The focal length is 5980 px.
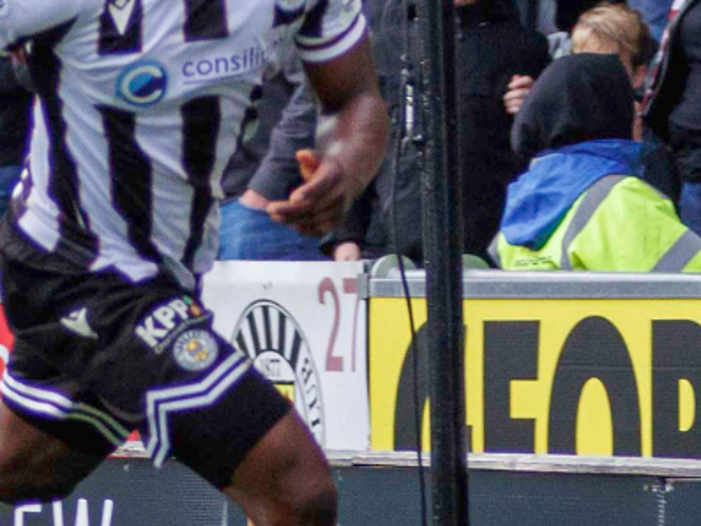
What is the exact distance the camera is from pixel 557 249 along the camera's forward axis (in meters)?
19.3

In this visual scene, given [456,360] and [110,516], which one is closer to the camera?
[456,360]

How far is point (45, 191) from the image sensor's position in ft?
41.0

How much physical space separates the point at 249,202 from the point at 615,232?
2.63 metres

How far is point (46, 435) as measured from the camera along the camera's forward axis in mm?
12520

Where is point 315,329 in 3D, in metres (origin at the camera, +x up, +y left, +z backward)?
(-0.21, 0.11, -18.69)

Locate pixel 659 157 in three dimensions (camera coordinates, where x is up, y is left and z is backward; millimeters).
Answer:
(353, -1038, -20078)

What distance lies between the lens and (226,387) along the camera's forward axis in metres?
12.2

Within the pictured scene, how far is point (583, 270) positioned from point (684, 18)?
8.67 ft

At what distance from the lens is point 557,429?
17.7m

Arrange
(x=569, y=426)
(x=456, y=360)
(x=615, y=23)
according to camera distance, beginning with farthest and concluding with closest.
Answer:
(x=615, y=23), (x=569, y=426), (x=456, y=360)

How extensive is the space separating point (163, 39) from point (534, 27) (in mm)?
11154

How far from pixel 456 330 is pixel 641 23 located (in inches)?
375

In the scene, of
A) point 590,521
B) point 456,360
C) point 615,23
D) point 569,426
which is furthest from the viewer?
point 615,23

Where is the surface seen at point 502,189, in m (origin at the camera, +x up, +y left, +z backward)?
(0.26, -0.53, -20.98)

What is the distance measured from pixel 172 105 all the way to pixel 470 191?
8618 mm

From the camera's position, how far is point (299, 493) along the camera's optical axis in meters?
12.1

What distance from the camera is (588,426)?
57.8 ft

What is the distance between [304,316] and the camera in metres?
18.8

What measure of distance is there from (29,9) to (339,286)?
6.64 m

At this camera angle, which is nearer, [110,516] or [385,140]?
[385,140]

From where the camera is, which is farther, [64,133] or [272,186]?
[272,186]

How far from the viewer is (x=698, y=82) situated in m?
20.6
